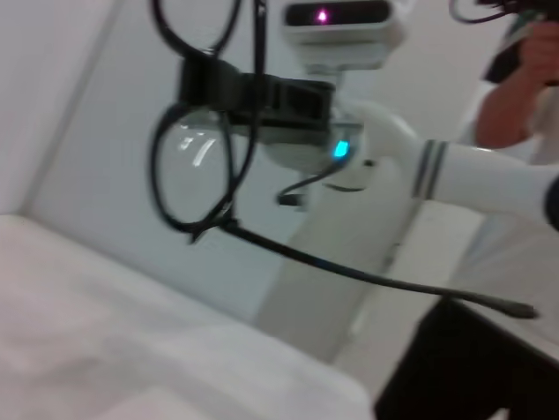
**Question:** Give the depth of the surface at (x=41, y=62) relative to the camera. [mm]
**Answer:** 706 mm

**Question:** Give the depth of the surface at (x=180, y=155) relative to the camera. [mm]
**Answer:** 817 mm

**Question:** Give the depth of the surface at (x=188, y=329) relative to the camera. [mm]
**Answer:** 693 mm

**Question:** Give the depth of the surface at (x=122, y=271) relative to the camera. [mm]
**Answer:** 801 mm

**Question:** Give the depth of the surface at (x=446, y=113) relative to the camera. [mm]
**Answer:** 863 mm

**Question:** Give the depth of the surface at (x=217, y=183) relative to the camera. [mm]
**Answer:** 818 mm

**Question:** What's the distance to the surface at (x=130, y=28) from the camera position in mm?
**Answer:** 812 mm

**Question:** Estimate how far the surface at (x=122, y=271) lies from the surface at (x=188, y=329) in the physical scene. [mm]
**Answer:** 170 mm

